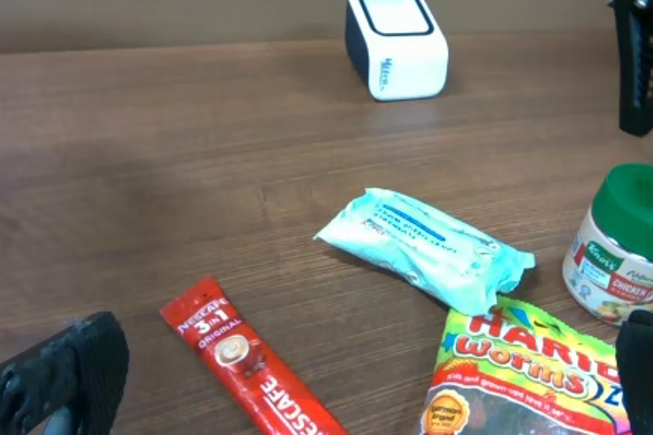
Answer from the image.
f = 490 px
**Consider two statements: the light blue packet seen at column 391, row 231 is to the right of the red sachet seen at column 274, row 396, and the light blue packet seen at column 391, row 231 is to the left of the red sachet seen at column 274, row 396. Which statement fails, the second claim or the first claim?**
the second claim

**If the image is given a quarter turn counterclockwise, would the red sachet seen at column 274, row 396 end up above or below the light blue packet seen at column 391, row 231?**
below

